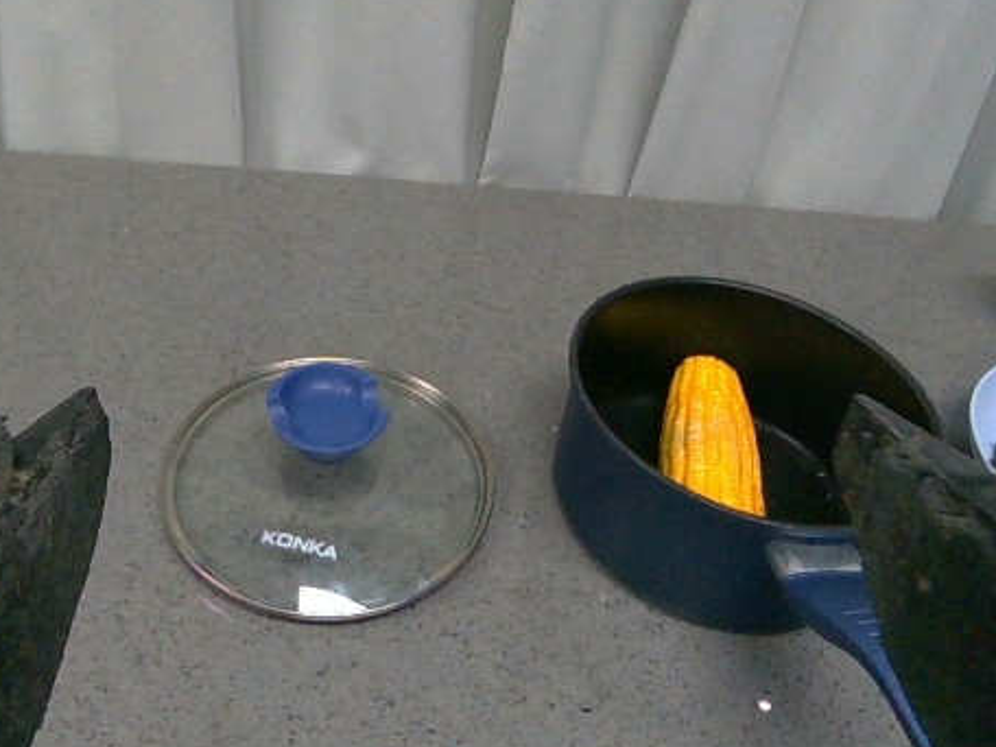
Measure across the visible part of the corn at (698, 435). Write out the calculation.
True size ≈ 4.4 cm
Opposite edges: (662, 435), (754, 435)
Size in pixels = 754 - 662 = 92 px
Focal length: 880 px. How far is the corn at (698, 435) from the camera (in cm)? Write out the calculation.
Distance = focal length * true size / size in pixels = 880 * 4.4 / 92 = 42.1 cm
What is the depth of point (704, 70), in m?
0.659
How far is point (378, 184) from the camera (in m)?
0.723
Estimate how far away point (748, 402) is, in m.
0.500
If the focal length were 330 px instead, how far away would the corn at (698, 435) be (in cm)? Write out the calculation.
Distance = focal length * true size / size in pixels = 330 * 4.4 / 92 = 15.8 cm
